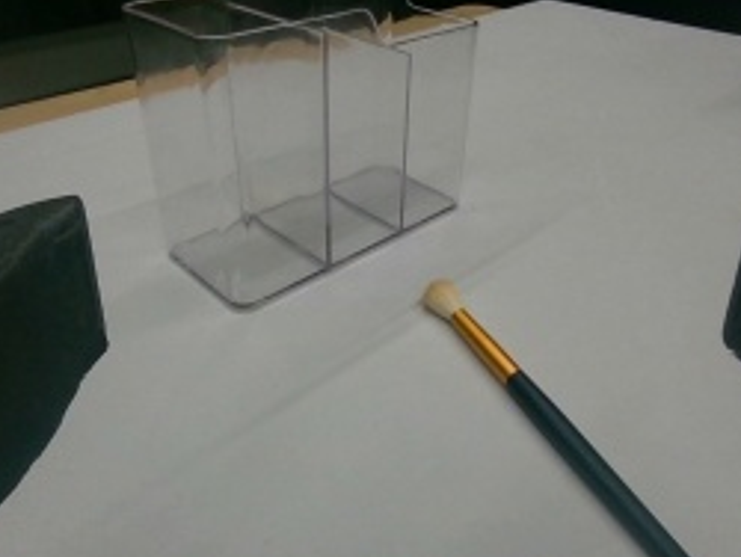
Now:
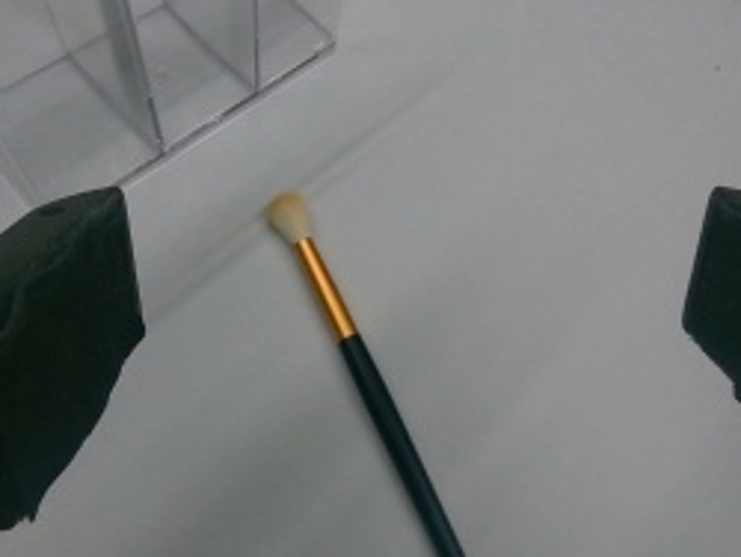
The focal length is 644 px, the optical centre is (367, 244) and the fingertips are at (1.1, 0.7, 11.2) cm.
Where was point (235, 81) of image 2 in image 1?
[382, 226]
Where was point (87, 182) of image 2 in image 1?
[267, 287]
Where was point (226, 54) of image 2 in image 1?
[374, 211]
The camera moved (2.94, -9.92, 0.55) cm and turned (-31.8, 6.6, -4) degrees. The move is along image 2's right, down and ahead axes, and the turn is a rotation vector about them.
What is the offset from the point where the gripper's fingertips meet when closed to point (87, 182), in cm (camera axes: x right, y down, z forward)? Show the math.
Match in image 1: (267, 287)
Lens distortion: small
Without the rotation = (267, 287) rotated by (31.8, -6.6, 4) degrees = (179, -115)
Parallax in y = -115 - 182 = -297 px
Pixels from centre = -115 - 244 = -359 px
Depth = (focal length · move down - pixels from centre · move ahead) / parallax = (644 · (-9.92) - (-359) · 0.55) / (-297) = (-6388.48 - (-197.45)) / (-297) = -6191.03 / (-297) = 20.8 cm
Right of the camera = (x - centre x) · depth / focal length = (87 - 367) · 20.8 / 644 = -9.0 cm
Down from the camera = (y - centre y) · depth / focal length = (182 - 244) · 20.8 / 644 = -2.0 cm
From the fingertips = (right, down, depth) - fingertips = (-9.0, -2.0, 20.8) - (1.1, 0.7, 11.2) = (-10.1, -2.7, 9.6) cm
If I closed now, would that point be between the fingertips? no
